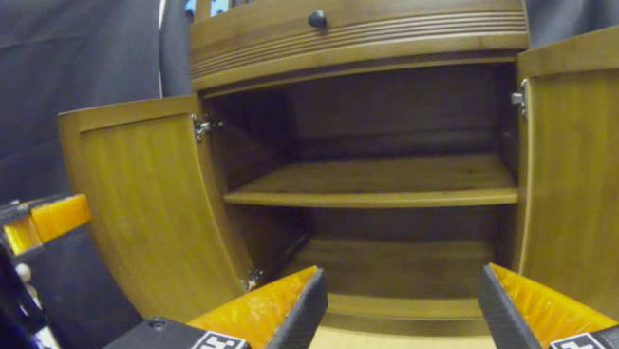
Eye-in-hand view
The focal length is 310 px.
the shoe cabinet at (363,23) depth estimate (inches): 14.4
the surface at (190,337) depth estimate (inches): 3.4
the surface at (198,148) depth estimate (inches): 21.1
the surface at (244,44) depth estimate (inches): 17.8
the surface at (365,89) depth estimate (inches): 28.4
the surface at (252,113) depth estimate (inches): 26.6
